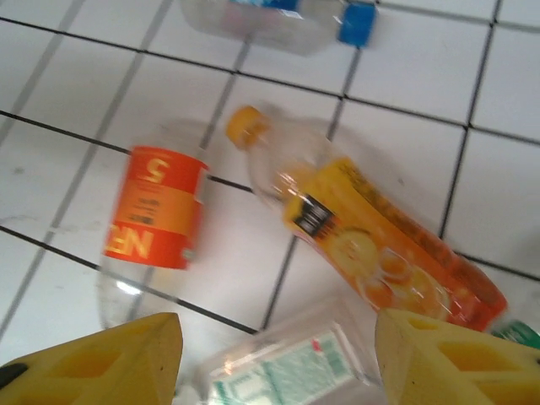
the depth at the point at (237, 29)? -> 11.6 inches
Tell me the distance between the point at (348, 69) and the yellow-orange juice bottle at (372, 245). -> 6.7 inches
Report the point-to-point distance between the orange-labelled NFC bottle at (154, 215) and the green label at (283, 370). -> 4.7 inches
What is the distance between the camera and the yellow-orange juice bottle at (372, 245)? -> 7.4 inches
